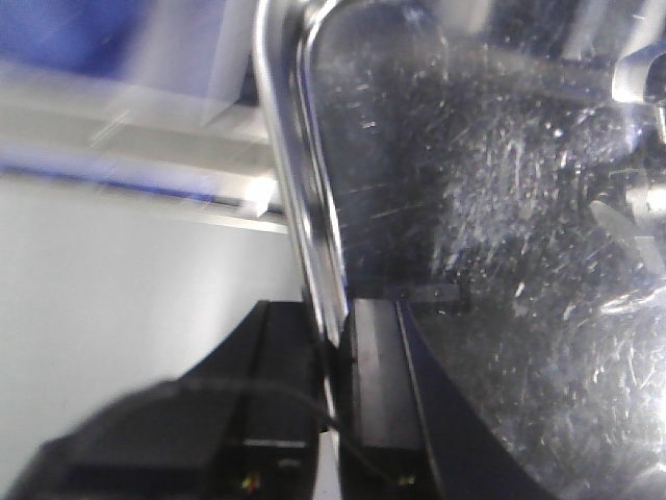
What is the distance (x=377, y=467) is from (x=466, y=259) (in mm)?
109

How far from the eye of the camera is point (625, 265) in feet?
0.577

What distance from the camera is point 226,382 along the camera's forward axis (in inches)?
3.11

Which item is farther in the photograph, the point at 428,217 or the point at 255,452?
the point at 428,217

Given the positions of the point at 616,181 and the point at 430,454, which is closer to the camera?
the point at 430,454

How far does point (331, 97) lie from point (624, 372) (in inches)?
5.50

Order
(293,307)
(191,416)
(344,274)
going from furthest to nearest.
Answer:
(344,274) > (293,307) > (191,416)

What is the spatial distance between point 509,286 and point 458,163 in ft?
0.149

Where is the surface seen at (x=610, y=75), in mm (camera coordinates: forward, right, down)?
(166, 93, -49)

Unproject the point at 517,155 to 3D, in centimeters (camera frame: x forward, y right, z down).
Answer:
(16.8, 6.4, -2.3)

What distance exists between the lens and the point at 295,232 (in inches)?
5.77

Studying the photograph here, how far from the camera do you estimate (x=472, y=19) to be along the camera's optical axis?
0.157 metres

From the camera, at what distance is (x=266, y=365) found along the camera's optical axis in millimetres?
89

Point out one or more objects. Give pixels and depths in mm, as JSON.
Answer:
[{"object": "silver tray", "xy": [480, 207], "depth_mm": 169}]

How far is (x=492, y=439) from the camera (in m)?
0.074

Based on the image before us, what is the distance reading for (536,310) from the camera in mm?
175

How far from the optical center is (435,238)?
168 millimetres

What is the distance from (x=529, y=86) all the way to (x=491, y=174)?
0.029 metres
